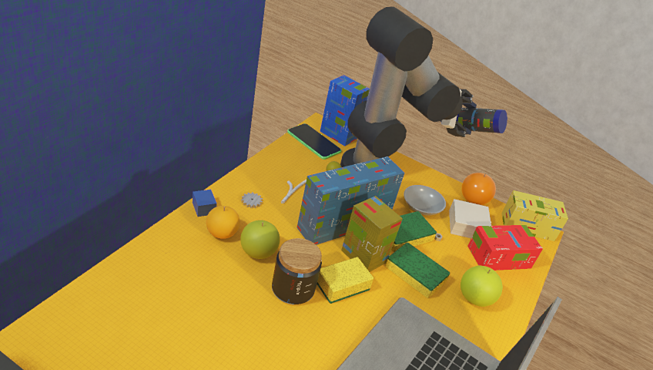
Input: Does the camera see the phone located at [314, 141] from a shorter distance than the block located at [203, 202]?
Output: no
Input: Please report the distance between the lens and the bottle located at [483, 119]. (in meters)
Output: About 1.453 m from the camera.
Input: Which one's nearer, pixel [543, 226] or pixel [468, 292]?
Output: Pixel [468, 292] is closer to the camera.
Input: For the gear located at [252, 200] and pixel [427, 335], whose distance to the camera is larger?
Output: The more distant is the gear located at [252, 200].
